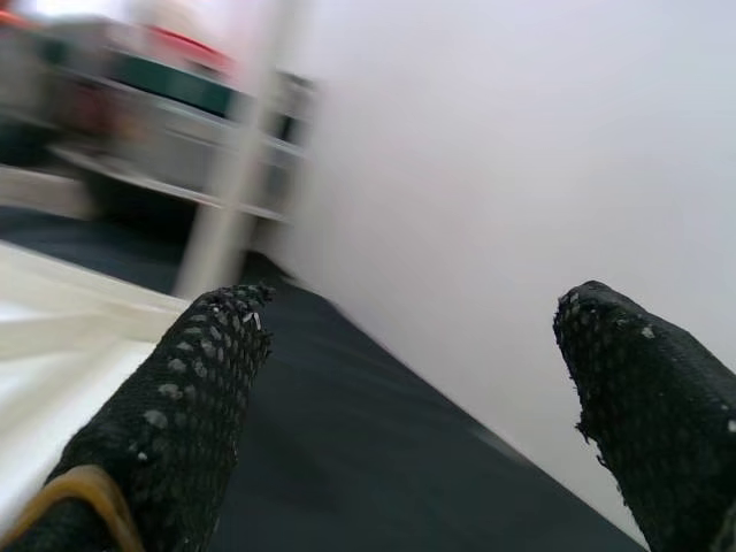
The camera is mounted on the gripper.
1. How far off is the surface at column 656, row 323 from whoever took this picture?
2.9 in.
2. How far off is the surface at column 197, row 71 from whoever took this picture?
34.5 in.
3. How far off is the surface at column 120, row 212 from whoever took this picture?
33.3 in.
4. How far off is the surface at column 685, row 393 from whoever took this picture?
2.5 in.
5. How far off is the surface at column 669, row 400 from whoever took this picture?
2.6 in.
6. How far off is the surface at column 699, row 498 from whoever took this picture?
2.4 in.
